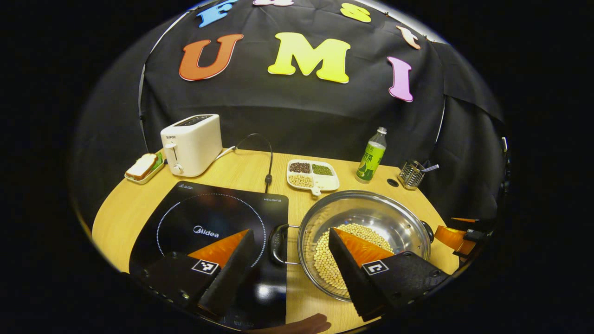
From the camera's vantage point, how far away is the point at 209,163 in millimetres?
404

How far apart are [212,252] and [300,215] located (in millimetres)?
220

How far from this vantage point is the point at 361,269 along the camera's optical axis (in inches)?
2.58

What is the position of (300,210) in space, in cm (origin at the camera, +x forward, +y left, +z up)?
(30.0, -1.0, -10.1)

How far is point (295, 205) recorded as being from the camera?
313 millimetres

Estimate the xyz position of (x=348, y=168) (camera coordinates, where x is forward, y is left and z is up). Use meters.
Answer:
(0.492, -0.182, 0.001)

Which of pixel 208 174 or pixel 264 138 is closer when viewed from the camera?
pixel 208 174

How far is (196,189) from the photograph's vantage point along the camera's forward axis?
10.53 inches

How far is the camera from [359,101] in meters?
0.55

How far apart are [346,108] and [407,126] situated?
346 mm

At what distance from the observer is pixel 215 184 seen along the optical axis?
13.49 inches

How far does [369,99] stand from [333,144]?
0.30 metres

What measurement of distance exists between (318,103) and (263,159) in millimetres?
344

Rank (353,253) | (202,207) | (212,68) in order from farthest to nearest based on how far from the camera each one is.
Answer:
(212,68) → (202,207) → (353,253)

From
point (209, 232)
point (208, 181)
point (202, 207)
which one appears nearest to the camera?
point (209, 232)

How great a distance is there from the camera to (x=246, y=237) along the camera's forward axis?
119 mm

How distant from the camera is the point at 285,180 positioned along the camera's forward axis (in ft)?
1.30

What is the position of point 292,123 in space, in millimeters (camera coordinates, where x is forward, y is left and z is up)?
(595, 16, 215)

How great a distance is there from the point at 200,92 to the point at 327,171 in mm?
650

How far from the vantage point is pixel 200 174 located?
36.8cm

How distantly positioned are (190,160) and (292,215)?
0.992ft

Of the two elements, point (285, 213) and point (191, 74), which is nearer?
point (285, 213)

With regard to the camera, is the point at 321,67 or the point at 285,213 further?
the point at 321,67
